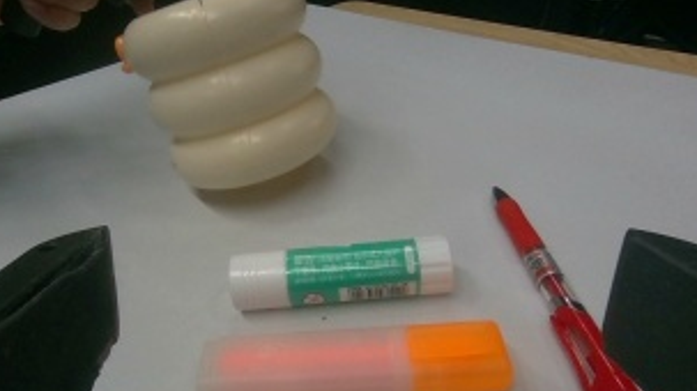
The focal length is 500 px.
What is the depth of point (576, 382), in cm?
18.1
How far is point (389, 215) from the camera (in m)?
0.27
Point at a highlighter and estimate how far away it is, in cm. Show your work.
Pixel: (417, 362)
Opposite edges: (200, 371), (510, 356)
Apparent span = sqrt((510 - 200)^2 + (371 - 356)^2) = 310 px
Actual span: about 11.3 cm
Distance = focal length * actual span / apparent span = 500 * 11.3 / 310 = 18.2 cm
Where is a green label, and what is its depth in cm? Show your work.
Pixel: (360, 270)
Opposite edges: (289, 278), (419, 267)
Apparent span = sqrt((419 - 289)^2 + (278 - 267)^2) = 130 px
Actual span: about 5.5 cm
Distance = focal length * actual span / apparent span = 500 * 5.5 / 130 = 21.2 cm
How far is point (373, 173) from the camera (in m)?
0.31
